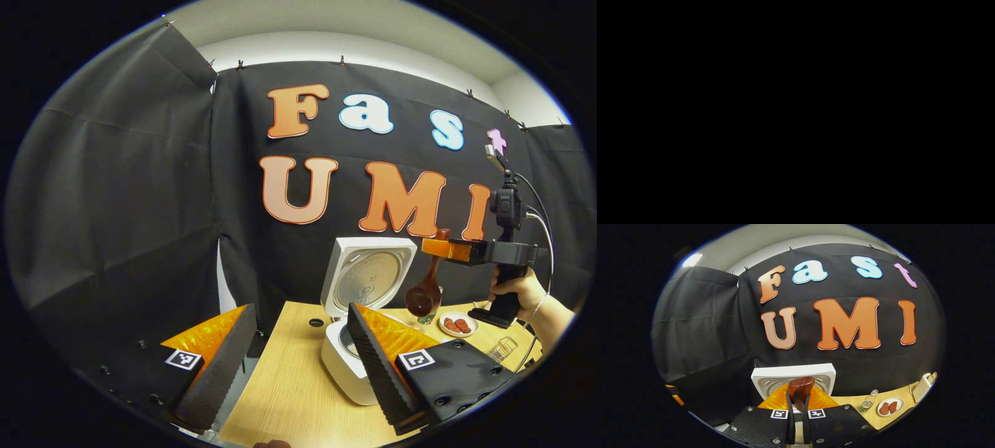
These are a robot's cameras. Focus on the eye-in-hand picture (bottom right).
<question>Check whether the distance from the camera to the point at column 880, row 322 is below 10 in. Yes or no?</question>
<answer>No</answer>
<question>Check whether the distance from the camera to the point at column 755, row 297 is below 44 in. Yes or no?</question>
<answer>Yes</answer>
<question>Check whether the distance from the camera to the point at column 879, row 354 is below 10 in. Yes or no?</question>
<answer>No</answer>
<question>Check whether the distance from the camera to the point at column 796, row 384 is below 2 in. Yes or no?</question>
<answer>No</answer>
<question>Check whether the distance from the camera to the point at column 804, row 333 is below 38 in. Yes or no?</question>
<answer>Yes</answer>
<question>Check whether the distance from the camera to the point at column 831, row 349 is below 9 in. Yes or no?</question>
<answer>No</answer>
